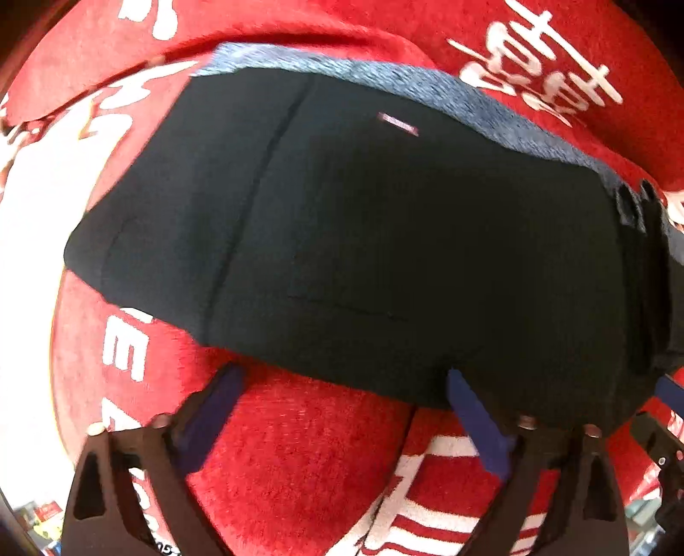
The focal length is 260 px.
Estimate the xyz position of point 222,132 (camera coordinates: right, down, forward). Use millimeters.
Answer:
(-59, -77, 102)

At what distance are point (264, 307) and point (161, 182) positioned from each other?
0.087 meters

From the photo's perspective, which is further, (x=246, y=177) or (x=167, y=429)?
(x=246, y=177)

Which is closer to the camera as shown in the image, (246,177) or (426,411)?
(246,177)

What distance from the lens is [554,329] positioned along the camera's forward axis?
4.30 inches

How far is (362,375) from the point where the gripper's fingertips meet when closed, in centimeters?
2.8

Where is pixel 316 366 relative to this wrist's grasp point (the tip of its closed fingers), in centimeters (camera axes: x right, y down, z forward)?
(-1.1, -0.4, -2.8)

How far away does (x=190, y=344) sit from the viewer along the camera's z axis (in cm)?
10.8

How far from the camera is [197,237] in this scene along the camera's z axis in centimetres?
10.0

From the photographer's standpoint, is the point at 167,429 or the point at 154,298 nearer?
the point at 167,429

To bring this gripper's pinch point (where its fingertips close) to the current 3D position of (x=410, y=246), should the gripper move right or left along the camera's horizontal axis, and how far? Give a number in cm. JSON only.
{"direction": "right", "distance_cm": 2.9}

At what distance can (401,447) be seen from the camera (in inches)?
4.76

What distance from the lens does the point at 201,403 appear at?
75mm

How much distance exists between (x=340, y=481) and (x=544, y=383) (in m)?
0.121

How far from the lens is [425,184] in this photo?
116 mm

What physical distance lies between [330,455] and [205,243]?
11.4 centimetres

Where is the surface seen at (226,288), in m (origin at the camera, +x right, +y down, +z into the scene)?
(-0.047, -0.001, 0.100)

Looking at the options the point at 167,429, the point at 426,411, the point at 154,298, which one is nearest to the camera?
the point at 167,429

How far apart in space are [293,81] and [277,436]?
178 millimetres

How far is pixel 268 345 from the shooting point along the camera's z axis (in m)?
0.101

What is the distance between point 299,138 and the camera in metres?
0.103

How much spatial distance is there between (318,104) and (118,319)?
0.503ft

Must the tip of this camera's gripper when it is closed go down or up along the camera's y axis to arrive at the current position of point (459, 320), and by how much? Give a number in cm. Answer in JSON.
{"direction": "up", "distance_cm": 2.2}

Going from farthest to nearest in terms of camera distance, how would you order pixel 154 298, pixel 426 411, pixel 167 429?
pixel 426 411 → pixel 154 298 → pixel 167 429

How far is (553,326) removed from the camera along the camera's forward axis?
110 mm

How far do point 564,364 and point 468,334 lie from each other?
7.1cm

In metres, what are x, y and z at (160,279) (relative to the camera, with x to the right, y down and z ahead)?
(-0.082, -0.005, 0.099)
